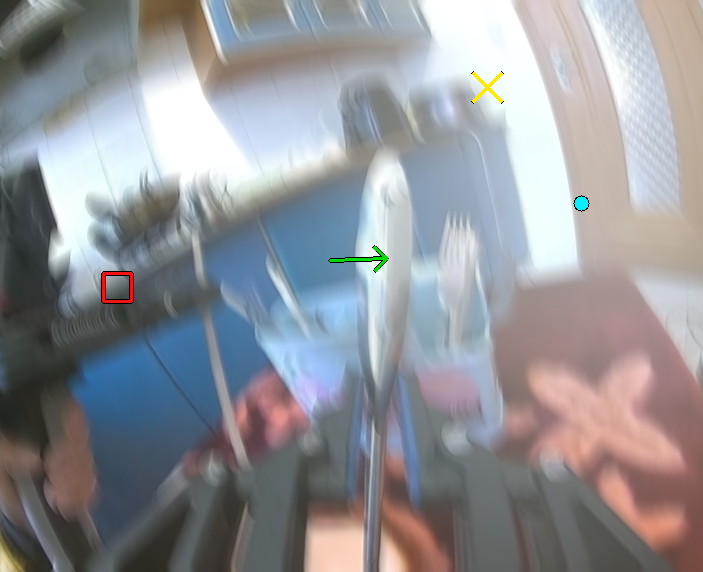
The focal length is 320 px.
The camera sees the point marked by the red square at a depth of fifty-eight centimetres.
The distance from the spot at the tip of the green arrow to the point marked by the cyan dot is one hundred forty-eight centimetres.
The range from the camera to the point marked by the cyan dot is one hundred fifteen centimetres.
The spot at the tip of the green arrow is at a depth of fourteen centimetres.
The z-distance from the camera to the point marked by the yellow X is one hundred twenty-four centimetres.
